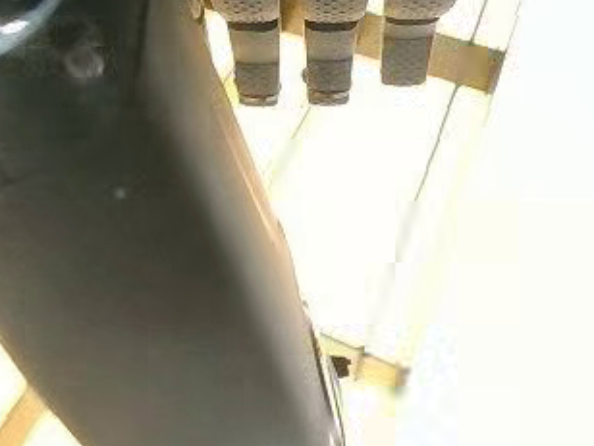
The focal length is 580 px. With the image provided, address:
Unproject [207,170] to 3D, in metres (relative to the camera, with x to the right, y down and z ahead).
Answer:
(-0.010, -0.006, 0.062)

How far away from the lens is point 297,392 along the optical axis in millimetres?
88

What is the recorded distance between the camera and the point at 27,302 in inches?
2.46

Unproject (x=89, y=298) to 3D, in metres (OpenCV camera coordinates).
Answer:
(-0.023, 0.008, 0.063)

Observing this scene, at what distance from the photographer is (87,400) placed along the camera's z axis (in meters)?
0.074

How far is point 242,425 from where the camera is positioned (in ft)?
0.277

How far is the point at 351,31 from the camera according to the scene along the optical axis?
0.504 feet

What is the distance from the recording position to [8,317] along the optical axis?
0.064m

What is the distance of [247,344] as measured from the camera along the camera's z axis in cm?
7.6

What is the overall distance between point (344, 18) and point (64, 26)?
110mm

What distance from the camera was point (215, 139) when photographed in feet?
0.207

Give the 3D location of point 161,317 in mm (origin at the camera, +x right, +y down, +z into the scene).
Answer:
(-16, 11, 68)

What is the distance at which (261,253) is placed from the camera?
0.073m

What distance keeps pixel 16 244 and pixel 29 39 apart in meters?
0.021

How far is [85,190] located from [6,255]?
1.2 centimetres

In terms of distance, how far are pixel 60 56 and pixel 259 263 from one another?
3.5 centimetres
